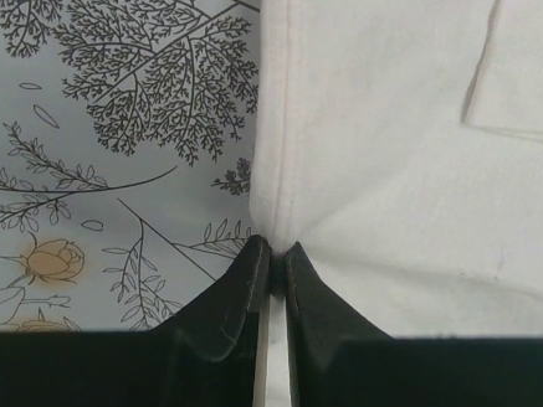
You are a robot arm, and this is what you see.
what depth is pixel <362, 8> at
about 14.2cm
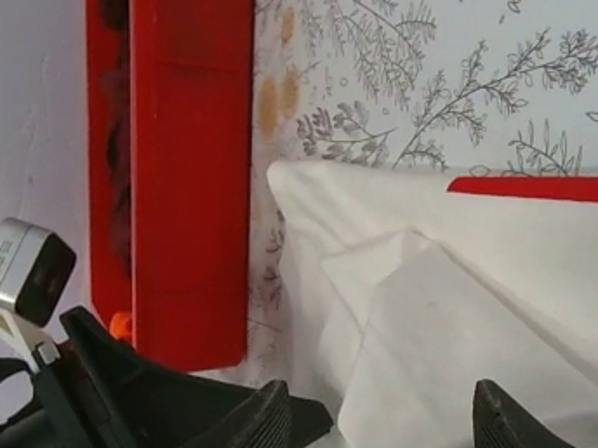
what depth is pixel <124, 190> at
about 52.2cm
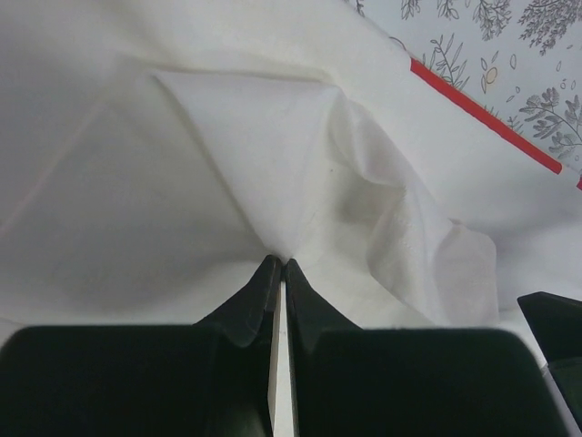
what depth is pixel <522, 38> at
about 16.5cm
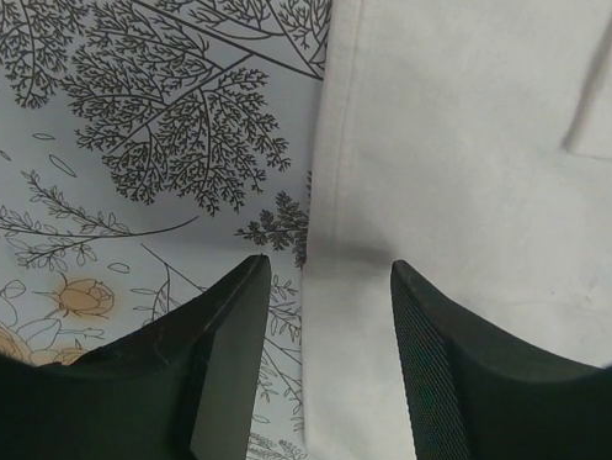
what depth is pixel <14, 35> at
about 12.5cm
